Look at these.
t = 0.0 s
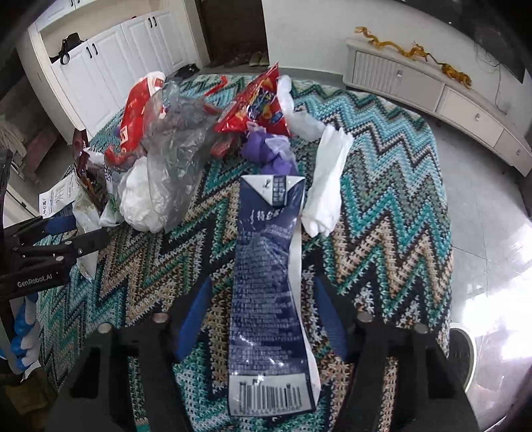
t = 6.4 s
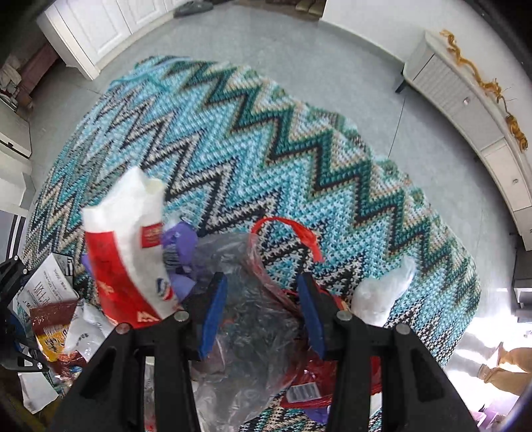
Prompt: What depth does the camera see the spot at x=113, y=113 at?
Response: Approx. 16.5cm

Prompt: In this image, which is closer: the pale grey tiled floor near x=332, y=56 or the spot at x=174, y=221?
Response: The spot at x=174, y=221

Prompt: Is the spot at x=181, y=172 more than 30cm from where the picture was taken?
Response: No

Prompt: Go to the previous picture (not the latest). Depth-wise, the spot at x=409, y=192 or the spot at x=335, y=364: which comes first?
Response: The spot at x=335, y=364

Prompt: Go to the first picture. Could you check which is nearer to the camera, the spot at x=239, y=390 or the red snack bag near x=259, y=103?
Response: The spot at x=239, y=390

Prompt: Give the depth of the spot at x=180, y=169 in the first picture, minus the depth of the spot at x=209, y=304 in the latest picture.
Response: 5.8cm

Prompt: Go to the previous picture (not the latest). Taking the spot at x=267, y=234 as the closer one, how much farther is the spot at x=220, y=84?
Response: Approx. 19.2cm

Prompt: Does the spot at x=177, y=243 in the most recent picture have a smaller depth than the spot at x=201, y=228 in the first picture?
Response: Yes

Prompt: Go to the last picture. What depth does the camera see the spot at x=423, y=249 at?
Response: Approx. 15.0cm

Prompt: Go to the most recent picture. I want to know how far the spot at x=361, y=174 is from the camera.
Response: Approx. 15.7cm

